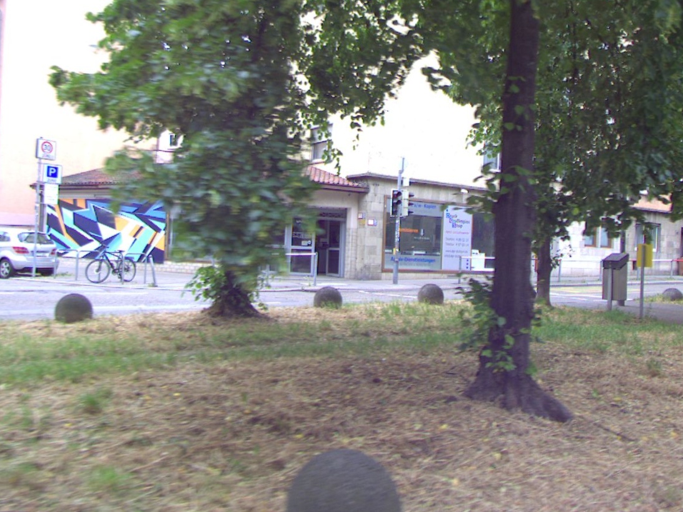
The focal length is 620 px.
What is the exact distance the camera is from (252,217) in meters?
2.84

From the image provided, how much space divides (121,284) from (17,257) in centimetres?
553

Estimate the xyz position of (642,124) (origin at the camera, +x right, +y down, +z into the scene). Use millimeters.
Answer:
(2336, -985, 4835)

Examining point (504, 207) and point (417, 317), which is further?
point (417, 317)

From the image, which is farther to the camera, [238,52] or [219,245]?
[238,52]

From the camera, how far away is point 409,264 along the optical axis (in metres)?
22.9

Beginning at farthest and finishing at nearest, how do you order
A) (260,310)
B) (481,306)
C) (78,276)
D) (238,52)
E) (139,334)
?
(78,276), (260,310), (139,334), (481,306), (238,52)

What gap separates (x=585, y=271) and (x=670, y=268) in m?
8.27

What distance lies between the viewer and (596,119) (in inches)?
225

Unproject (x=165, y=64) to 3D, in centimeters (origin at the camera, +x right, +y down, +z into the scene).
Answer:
(-102, -107, 351)

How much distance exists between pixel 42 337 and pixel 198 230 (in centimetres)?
406

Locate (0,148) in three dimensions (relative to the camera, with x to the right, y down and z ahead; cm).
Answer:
(-1582, -479, 2794)

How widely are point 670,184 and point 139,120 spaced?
3813 millimetres

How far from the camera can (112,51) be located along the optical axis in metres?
4.21

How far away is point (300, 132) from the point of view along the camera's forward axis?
129 inches

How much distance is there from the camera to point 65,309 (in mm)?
7983

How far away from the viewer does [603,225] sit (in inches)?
193

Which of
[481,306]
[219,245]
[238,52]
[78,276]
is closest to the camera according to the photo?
[219,245]

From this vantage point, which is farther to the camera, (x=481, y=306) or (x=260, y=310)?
(x=260, y=310)

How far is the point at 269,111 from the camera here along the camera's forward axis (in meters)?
3.24

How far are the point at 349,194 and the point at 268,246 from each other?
752 inches

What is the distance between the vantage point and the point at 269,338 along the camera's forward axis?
7021mm

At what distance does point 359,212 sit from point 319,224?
19.1 m
